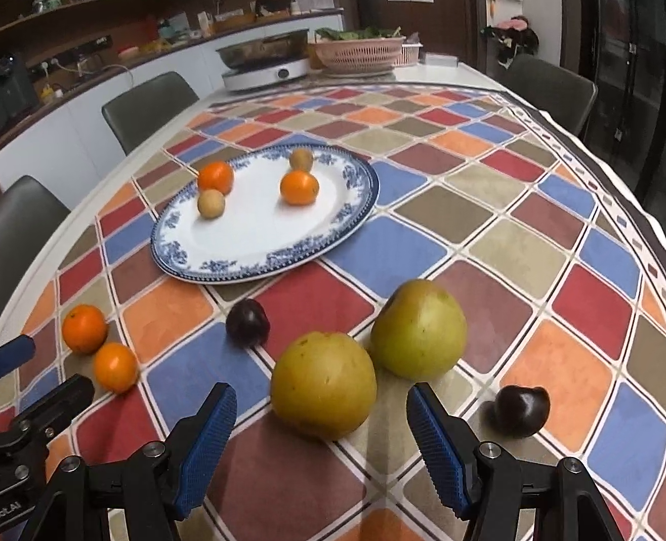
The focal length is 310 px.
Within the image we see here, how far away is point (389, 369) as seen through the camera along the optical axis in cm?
14.1

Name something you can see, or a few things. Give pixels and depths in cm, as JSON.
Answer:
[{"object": "blue-rimmed white plate", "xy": [196, 262], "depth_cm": 22.7}]

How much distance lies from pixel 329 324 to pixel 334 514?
0.109 m

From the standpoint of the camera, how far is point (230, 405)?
0.347 ft

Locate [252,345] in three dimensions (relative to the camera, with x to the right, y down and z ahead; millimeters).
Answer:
(-48, 44, 176)

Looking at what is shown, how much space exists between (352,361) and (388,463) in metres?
0.057

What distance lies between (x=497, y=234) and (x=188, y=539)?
293mm

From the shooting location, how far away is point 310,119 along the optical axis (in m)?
0.458

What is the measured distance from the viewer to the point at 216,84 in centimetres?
160.9

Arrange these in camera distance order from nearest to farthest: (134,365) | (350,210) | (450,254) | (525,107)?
1. (134,365)
2. (450,254)
3. (350,210)
4. (525,107)

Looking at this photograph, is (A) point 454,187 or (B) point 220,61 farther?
(B) point 220,61

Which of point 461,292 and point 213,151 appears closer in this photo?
point 461,292

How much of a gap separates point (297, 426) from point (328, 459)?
27 mm

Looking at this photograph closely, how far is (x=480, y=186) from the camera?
0.912ft

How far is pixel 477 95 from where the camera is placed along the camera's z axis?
21.16 inches

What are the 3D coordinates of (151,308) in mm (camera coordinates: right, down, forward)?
(-142, 27, 213)

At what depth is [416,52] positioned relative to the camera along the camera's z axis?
79.3cm

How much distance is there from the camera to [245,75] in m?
0.658
